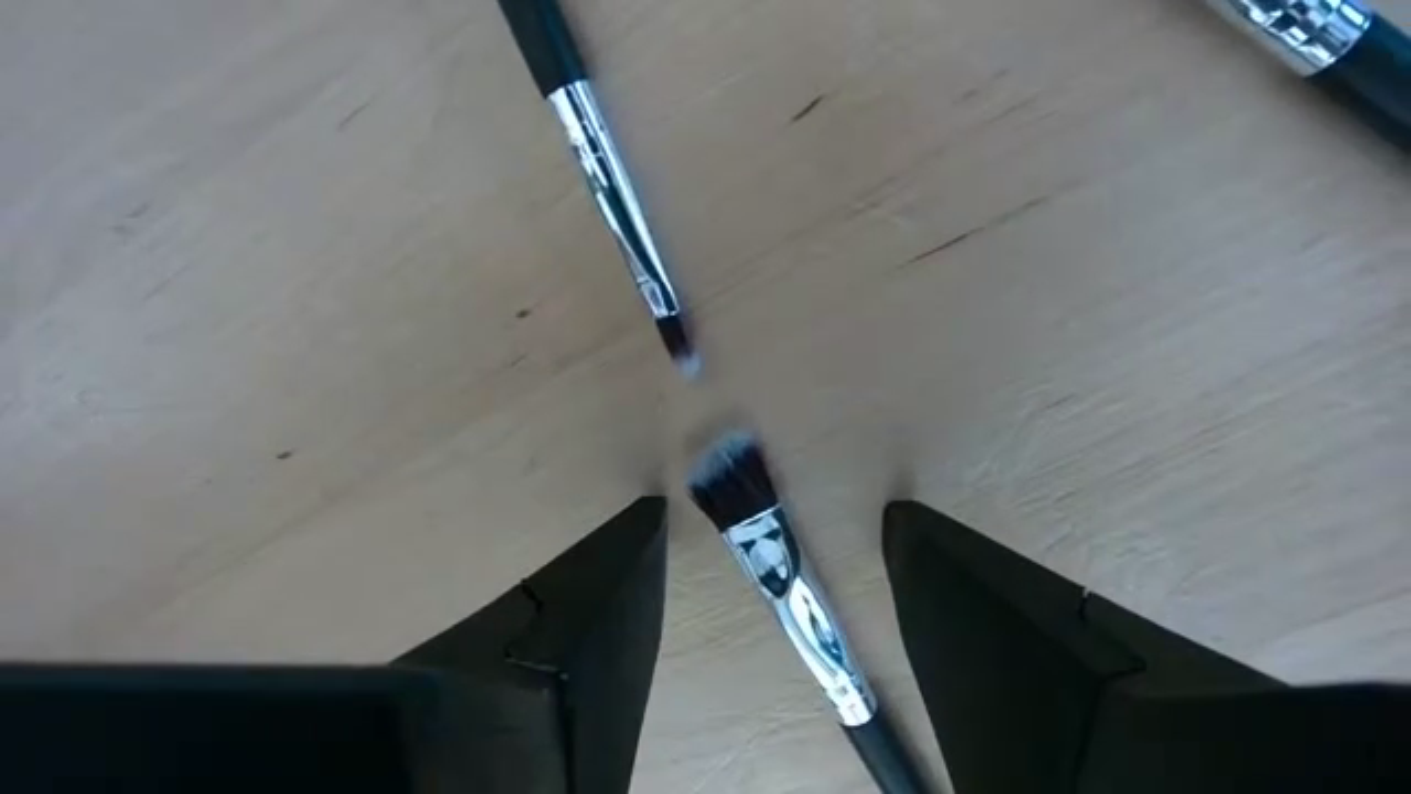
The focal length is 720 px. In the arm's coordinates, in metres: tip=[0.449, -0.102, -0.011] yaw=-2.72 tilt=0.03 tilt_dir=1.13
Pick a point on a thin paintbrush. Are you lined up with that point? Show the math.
Thin paintbrush: pixel (733, 486)
Going straight down, the gripper lands at: (777, 528)
Error right in the image ≈ -0.007 m
Error up in the image ≈ 0.012 m
Image right, in the arm's axes = (cos(yaw), sin(yaw)) = (cos(-2.72), sin(-2.72)) = (-0.912, -0.409)
Image up, in the arm's axes = (-sin(yaw), cos(yaw)) = (0.409, -0.912)
Move = error right × image right + error up × image up = -0.007 × (-0.912, -0.409) + 0.012 × (0.409, -0.912) = (0.011, -0.008) m
Goal = tip + move = (0.449, -0.102) + (0.011, -0.008) = (0.460, -0.110) m
Distance to move = √(0.011² + (-0.008)²) = 0.014 m
Lined up (within 0.02 m)? 0.014 < 0.02, so yes
